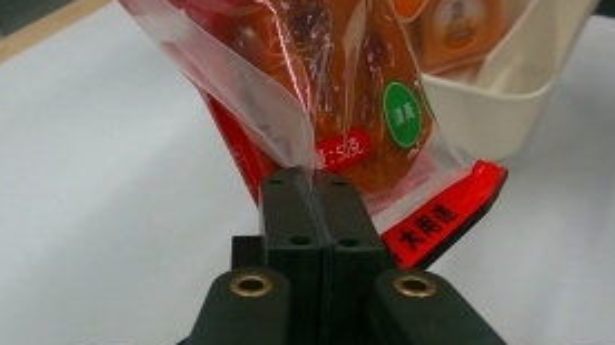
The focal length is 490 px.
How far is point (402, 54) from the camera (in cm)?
14.2
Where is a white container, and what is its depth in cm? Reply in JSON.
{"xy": [489, 110], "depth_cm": 24.6}
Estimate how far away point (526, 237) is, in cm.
24.6
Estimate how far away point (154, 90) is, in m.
0.350
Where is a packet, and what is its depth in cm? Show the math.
Location: (279, 34)
Edges: (224, 139), (395, 19)
Span in pixels = √((395 - 224)² + (139 - 19)²) = 209 px
True span ≈ 6.0 cm
Distance from the camera = focal length · true span / span in pixels = 490 · 6.0 / 209 = 14.1 cm
